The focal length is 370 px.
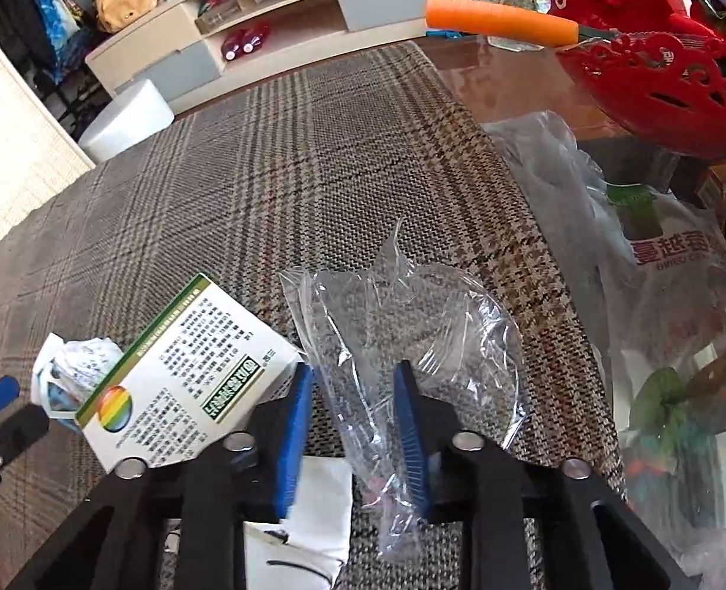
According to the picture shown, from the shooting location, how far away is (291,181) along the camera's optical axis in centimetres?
21.6

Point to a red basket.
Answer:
(693,50)

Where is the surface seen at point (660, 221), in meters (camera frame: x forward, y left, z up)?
(0.237, -0.265, 0.063)

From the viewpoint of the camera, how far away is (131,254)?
229mm

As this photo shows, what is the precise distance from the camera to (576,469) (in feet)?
0.213

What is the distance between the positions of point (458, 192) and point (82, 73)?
1.993 meters

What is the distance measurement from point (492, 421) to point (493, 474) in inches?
2.31

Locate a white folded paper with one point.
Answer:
(303, 548)

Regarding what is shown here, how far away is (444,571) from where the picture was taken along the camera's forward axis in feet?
0.333

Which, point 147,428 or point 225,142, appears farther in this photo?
point 225,142

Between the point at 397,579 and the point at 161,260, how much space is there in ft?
0.738

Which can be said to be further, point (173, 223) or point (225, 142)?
point (225, 142)

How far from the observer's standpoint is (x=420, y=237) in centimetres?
17.2

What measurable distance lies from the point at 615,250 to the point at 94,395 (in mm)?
351

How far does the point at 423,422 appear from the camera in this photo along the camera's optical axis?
0.087 m

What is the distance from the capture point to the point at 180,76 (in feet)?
3.576

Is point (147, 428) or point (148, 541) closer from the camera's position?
point (148, 541)

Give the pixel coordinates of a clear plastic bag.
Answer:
(410,322)

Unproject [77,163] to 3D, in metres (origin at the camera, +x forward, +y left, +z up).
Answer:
(0.860, 0.930, 0.427)

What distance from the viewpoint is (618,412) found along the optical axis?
0.599 feet
